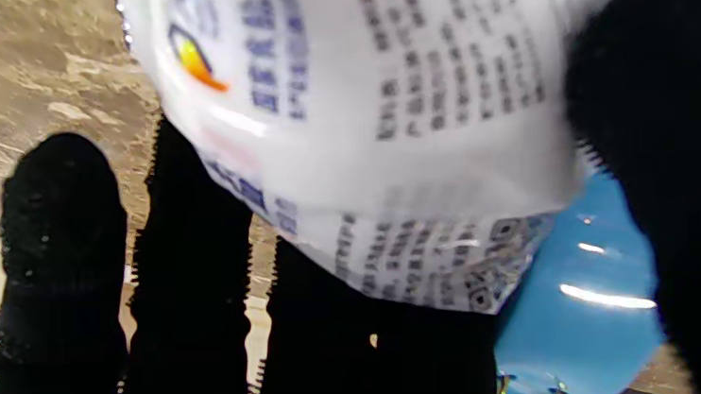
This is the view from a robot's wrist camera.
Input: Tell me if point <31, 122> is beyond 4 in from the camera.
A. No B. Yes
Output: B
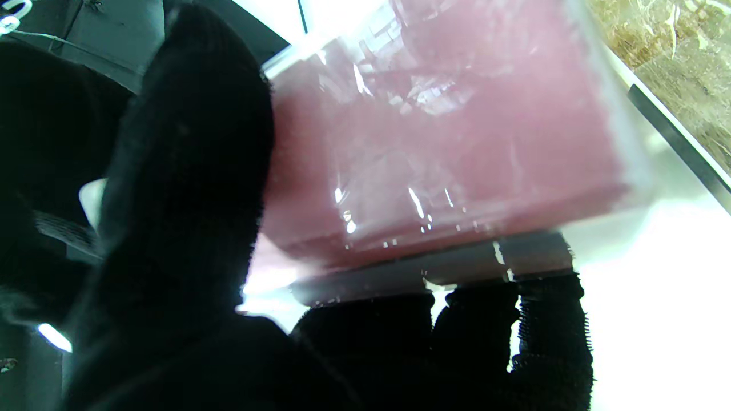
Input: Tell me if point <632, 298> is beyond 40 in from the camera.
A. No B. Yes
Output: A
